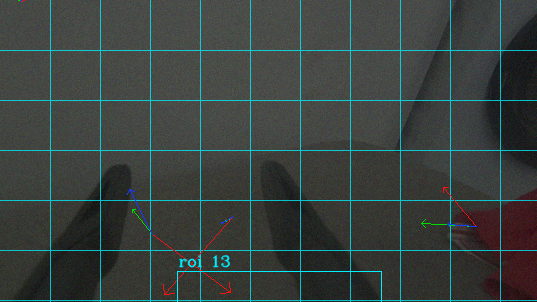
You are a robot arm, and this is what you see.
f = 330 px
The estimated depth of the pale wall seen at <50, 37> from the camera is 37.1 centimeters.
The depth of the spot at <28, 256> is 23.2 centimeters.
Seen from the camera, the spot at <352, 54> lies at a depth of 80.1 centimeters.
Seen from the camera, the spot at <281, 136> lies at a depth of 76.4 centimeters.
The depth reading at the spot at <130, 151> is 51.6 centimeters.
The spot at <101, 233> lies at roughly 7.2 centimeters from the camera.
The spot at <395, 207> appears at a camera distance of 40.6 centimeters.
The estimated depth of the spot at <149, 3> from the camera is 44.0 centimeters.
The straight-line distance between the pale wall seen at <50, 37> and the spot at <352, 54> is 63.4 centimeters.
